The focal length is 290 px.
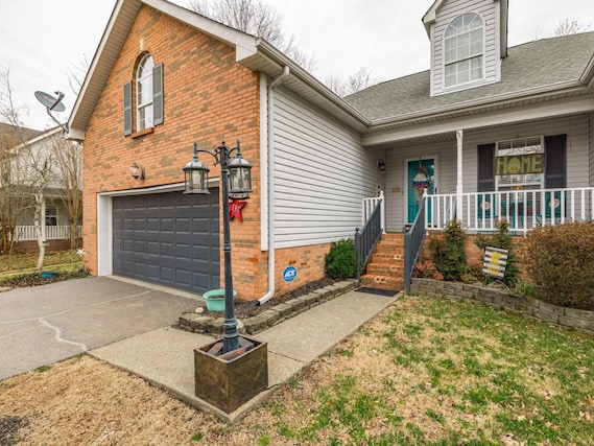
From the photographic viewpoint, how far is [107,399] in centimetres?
274

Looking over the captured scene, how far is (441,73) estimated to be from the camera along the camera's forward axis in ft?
27.7

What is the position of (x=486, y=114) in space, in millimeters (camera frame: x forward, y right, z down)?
(6458, 4302, -2452)

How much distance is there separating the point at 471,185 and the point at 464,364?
19.9 ft

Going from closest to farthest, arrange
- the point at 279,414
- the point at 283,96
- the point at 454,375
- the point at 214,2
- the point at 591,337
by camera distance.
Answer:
the point at 279,414 < the point at 454,375 < the point at 591,337 < the point at 283,96 < the point at 214,2

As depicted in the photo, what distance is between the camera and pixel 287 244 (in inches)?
219

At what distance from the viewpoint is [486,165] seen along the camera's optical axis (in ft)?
25.0

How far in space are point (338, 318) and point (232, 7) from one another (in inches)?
698

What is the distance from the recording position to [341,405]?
2520 mm

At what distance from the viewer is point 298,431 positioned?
2.25m

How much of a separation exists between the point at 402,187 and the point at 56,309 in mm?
8880

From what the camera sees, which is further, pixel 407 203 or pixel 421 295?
pixel 407 203

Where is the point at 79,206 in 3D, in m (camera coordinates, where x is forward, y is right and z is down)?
(15.94, -11.29, -0.87)

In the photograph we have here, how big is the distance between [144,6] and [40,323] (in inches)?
278

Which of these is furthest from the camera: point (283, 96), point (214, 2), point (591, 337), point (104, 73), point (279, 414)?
point (214, 2)

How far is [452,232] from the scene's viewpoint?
19.6ft

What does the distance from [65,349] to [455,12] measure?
1143 cm

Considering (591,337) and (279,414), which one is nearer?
(279,414)

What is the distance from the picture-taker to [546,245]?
428cm

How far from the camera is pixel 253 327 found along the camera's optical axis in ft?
13.5

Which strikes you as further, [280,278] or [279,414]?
[280,278]

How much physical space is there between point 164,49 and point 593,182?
9.90 metres

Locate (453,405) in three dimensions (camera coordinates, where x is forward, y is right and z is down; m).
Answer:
(2.50, 1.36, 1.59)
